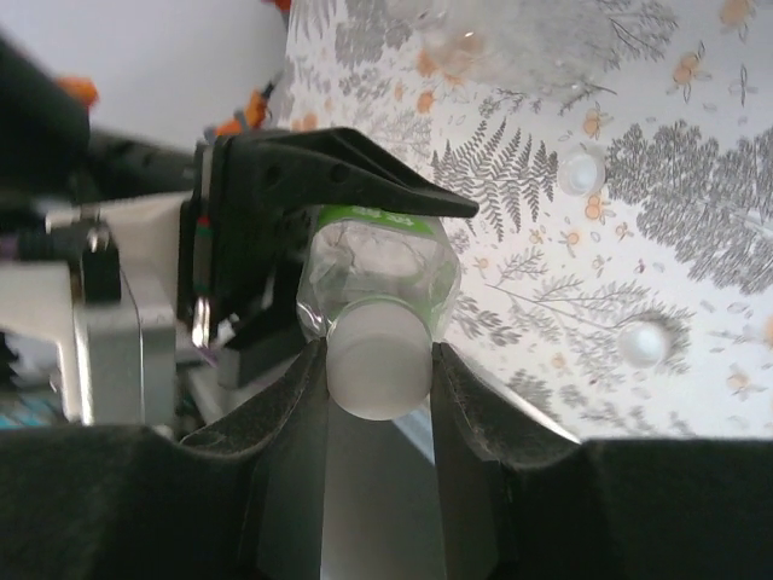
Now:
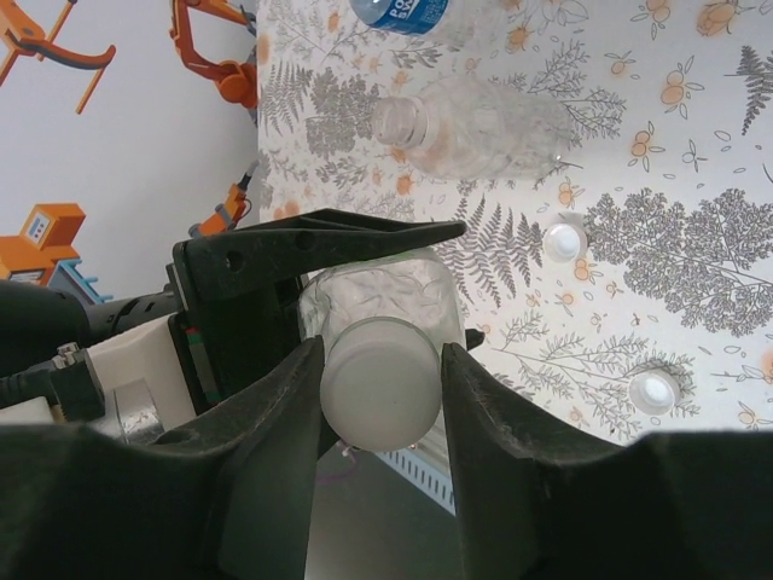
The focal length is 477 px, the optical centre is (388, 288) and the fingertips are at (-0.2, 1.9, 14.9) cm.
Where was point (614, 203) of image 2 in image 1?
[642, 136]
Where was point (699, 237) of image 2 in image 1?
[728, 181]
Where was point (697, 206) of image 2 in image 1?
[734, 144]
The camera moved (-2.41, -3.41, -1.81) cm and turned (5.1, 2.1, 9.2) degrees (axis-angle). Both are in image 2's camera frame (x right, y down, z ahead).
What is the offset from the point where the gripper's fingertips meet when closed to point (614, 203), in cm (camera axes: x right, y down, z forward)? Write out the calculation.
In image 1: (642, 136)
Lens distortion: small
Without the rotation = (642, 136) rotated by (-5.1, -2.1, -9.2) degrees = (591, 148)
Parallax in y = 148 - 203 = -55 px
Pixels from centre = 148 - 288 = -140 px
Depth = (focal length · move down - pixels from centre · move ahead) / parallax = (477 · (-3.41) - (-140) · (-1.81)) / (-55) = (-1626.57 - 253.4) / (-55) = -1879.97 / (-55) = 34.2 cm
Right of the camera = (x - centre x) · depth / focal length = (614 - 388) · 34.2 / 477 = 16.2 cm
Down from the camera = (y - centre y) · depth / focal length = (203 - 288) · 34.2 / 477 = -6.1 cm
From the fingertips = (right, down, depth) - fingertips = (16.2, -6.1, 34.2) - (-0.2, 1.9, 14.9) = (16.4, -8.0, 19.3) cm
If I closed now, would that point be between the fingertips? no
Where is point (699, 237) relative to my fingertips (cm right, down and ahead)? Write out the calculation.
In image 1: (728, 181)
Lens distortion: small
Without the rotation = (728, 181) rotated by (-5.1, -2.1, -9.2) degrees = (679, 178)
Parallax in y = 178 - 237 = -59 px
Pixels from centre = 178 - 288 = -110 px
Depth = (focal length · move down - pixels from centre · move ahead) / parallax = (477 · (-3.41) - (-110) · (-1.81)) / (-59) = (-1626.57 - 199.1) / (-59) = -1825.67 / (-59) = 30.9 cm
Right of the camera ≈ 20.4 cm
Down from the camera ≈ -3.3 cm
From the fingertips = (right, down, depth) - fingertips = (20.4, -3.3, 30.9) - (-0.2, 1.9, 14.9) = (20.6, -5.2, 16.0) cm
If I closed now, would that point be between the fingertips? no
